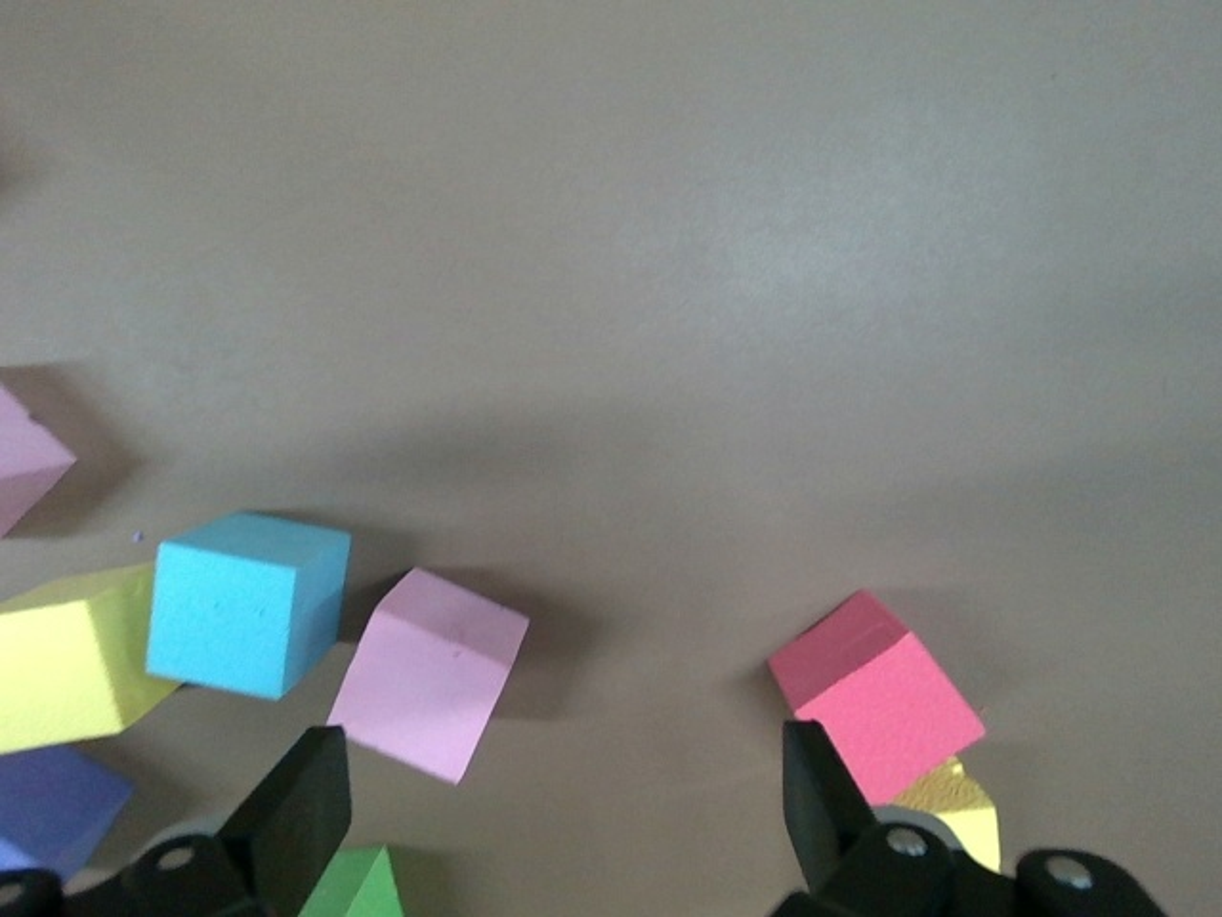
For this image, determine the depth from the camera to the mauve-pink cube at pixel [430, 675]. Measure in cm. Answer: ~31.1 cm.
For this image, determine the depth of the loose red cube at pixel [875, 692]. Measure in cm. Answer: ~31.0 cm.
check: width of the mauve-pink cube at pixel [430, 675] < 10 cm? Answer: Yes.
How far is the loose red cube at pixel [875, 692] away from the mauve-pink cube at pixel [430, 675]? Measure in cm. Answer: ~18.8 cm.
